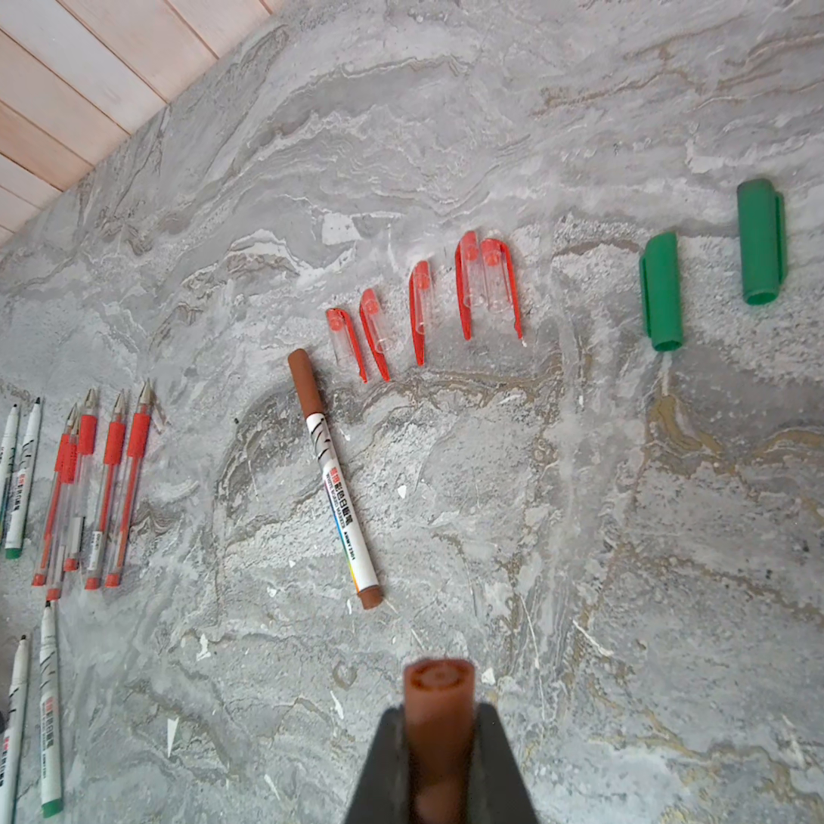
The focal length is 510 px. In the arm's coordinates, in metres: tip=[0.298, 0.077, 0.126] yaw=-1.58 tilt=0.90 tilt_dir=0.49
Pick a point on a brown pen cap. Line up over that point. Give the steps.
Brown pen cap: at (440, 753)
Going straight down, the gripper lands at: (428, 734)
Gap right in the picture ≈ 0.010 m
Gap up in the picture ≈ 0.001 m
Picture right, in the arm's axes = (cos(yaw), sin(yaw)) = (cos(-1.58), sin(-1.58)) = (-0.009, -1.000)
Picture up, in the arm's axes = (-sin(yaw), cos(yaw)) = (1.000, -0.009)
Move = gap right × picture right + gap up × picture up = 0.010 × (-0.009, -1.000) + 0.001 × (1.000, -0.009) = (0.001, -0.010) m
New position = tip + move = (0.298, 0.077) + (0.001, -0.010) = (0.299, 0.067) m
Length of the move = √(0.001² + (-0.010)²) = 0.010 m
Lined up already (within 0.02 m)? 0.010 < 0.02, so yes
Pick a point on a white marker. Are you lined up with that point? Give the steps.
White marker: at (332, 470)
Going straight down, the gripper lands at: (428, 734)
Gap right in the picture ≈ -0.117 m
Gap up in the picture ≈ 0.083 m
Picture right, in the arm's axes = (cos(yaw), sin(yaw)) = (cos(-1.58), sin(-1.58)) = (-0.009, -1.000)
Picture up, in the arm's axes = (-sin(yaw), cos(yaw)) = (1.000, -0.009)
Move = gap right × picture right + gap up × picture up = -0.117 × (-0.009, -1.000) + 0.083 × (1.000, -0.009) = (0.084, 0.116) m
New position = tip + move = (0.298, 0.077) + (0.084, 0.116) = (0.382, 0.193) m
Length of the move = √(0.084² + 0.116²) = 0.143 m
Lined up (within 0.02 m)? 0.143 ≥ 0.02, so no
